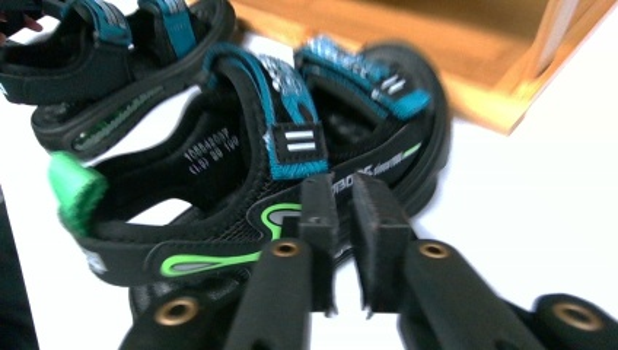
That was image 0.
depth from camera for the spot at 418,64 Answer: Approx. 0.158 m
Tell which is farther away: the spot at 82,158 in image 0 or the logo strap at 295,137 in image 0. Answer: The spot at 82,158 in image 0
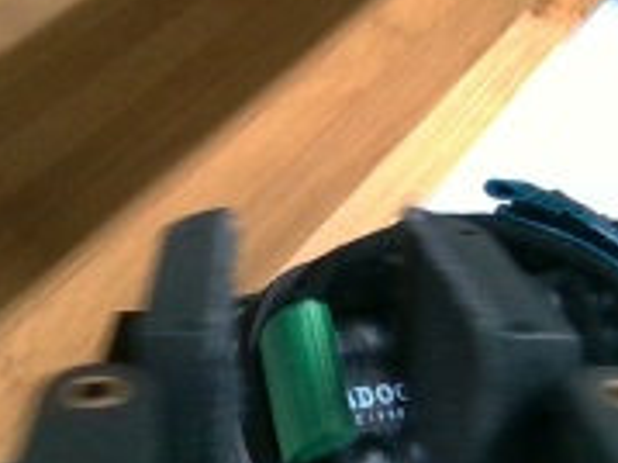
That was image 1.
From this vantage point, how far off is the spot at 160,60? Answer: Approx. 0.282 m
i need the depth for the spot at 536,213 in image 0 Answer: Approx. 0.142 m
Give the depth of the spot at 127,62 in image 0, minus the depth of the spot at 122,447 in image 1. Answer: 0.173 m
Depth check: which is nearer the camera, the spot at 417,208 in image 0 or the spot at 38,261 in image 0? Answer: The spot at 417,208 in image 0
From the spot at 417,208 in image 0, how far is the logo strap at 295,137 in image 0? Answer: Approx. 0.081 m
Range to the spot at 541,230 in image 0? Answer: Approx. 0.138 m
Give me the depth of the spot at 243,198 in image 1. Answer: Approx. 0.245 m
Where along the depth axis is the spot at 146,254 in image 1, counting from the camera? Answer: Approx. 0.230 m
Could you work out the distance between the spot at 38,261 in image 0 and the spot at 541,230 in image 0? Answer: Approx. 0.288 m
